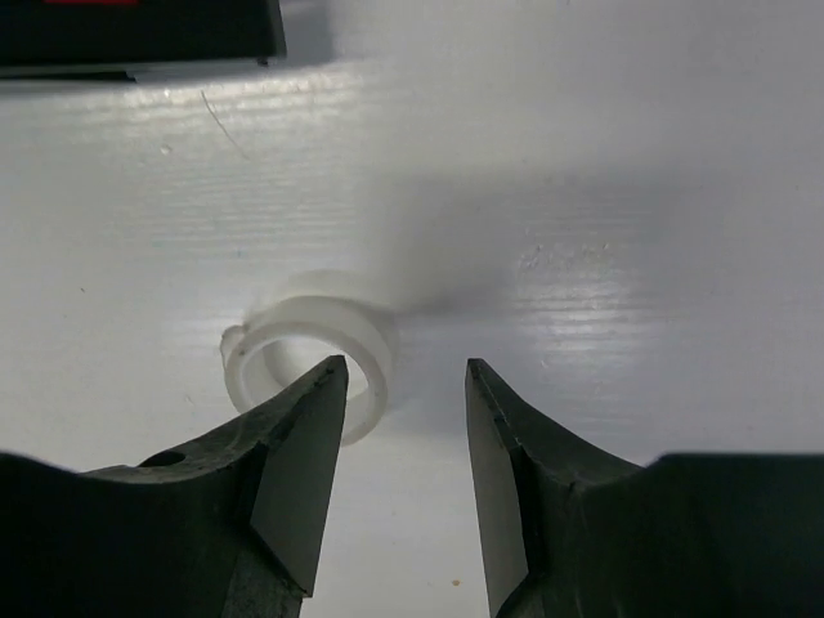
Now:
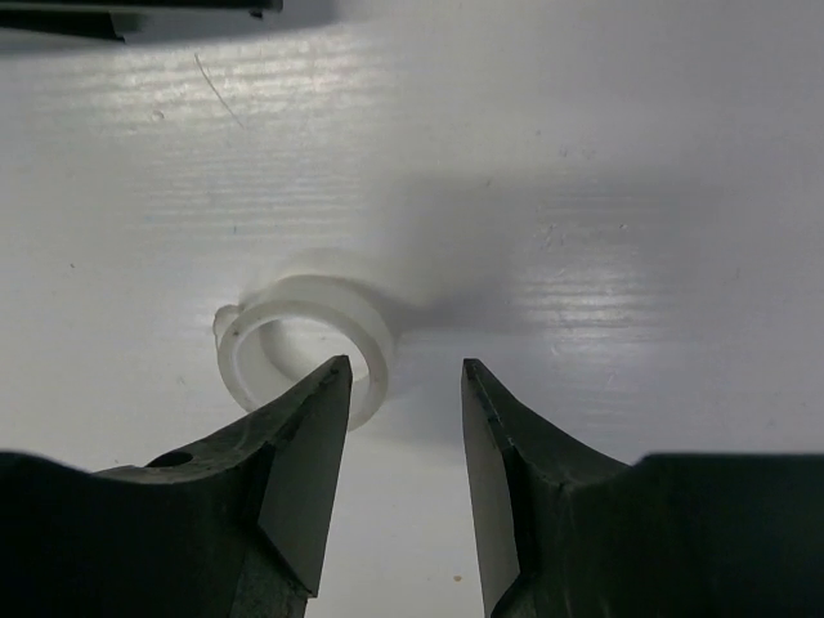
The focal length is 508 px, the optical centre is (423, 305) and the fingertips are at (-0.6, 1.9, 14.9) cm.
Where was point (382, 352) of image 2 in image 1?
[381, 368]
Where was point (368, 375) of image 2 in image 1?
[368, 389]
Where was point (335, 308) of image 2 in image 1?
[336, 328]
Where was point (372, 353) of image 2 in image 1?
[372, 370]
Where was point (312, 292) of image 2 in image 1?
[314, 313]
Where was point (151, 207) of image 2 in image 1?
[158, 234]
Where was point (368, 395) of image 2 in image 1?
[369, 408]
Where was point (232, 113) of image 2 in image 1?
[237, 146]
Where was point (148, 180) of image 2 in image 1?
[156, 209]
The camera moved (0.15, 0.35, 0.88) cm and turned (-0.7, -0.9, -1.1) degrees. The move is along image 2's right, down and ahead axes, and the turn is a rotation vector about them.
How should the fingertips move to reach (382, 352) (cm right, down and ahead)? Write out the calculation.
In image 1: (381, 368)
Lens distortion: small
With the camera's turn undone = (381, 368) rotated by (0.7, 0.9, 1.1) degrees = (388, 361)
Shift in y = 361 - 352 = 9 px, too small to triangulate
Depth by eye: about 15.6 cm
Right of the camera = (x - centre x) * depth / focal length = (382 - 423) * 15.6 / 508 = -1.3 cm
Down from the camera = (y - centre y) * depth / focal length = (352 - 305) * 15.6 / 508 = 1.4 cm
From the fingertips = (right, down, depth) - fingertips = (-1.3, 1.4, 15.6) - (-0.6, 1.9, 14.9) = (-0.7, -0.5, 0.7) cm
Would closing now pinch that exact spot? maybe
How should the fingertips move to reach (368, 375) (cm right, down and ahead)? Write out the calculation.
In image 1: (368, 389)
Lens distortion: small
With the camera's turn undone = (368, 389) rotated by (0.7, 0.9, 1.1) degrees = (375, 382)
Shift in x = 375 - 368 = 7 px, too small to triangulate
Depth by eye: about 15.4 cm
Right of the camera = (x - centre x) * depth / focal length = (368 - 423) * 15.4 / 508 = -1.7 cm
Down from the camera = (y - centre y) * depth / focal length = (375 - 305) * 15.4 / 508 = 2.1 cm
From the fingertips = (right, down, depth) - fingertips = (-1.7, 2.1, 15.4) - (-0.6, 1.9, 14.9) = (-1.1, 0.2, 0.5) cm
Would closing now pinch that exact spot? yes
